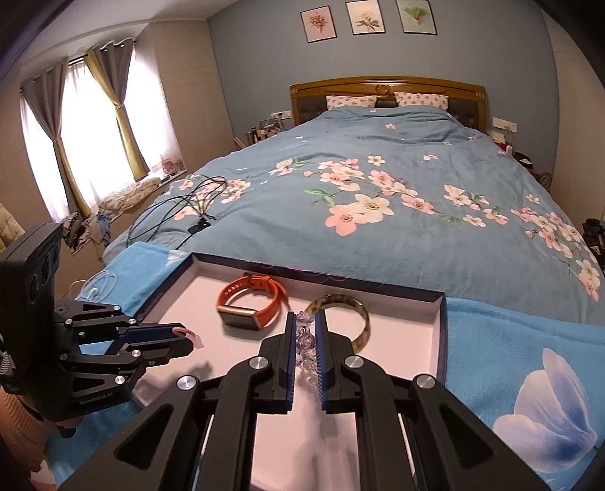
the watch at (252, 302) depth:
0.242 m
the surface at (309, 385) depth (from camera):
0.164 m
